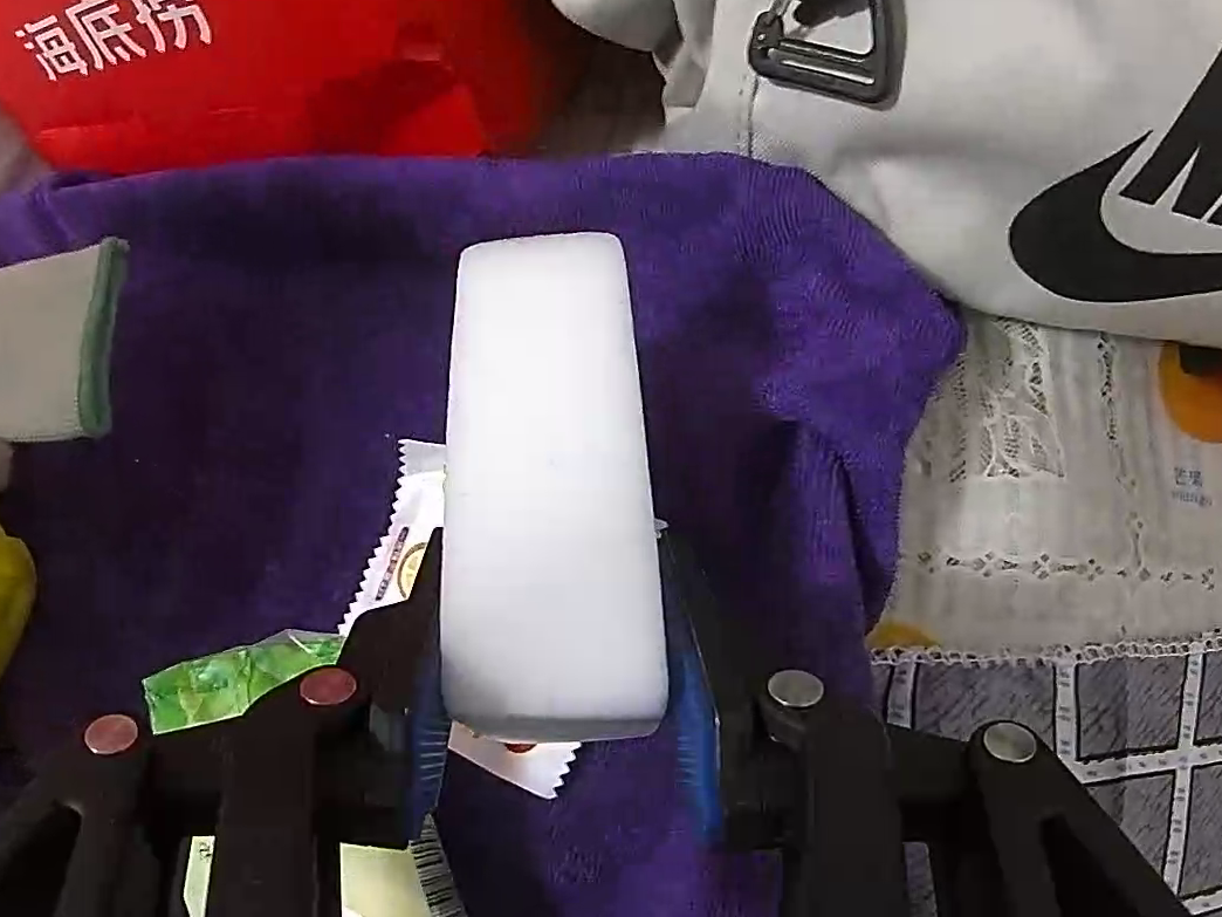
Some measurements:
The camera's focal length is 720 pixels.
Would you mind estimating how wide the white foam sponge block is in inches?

1.2 in

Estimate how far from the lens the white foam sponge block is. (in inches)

4.0 in

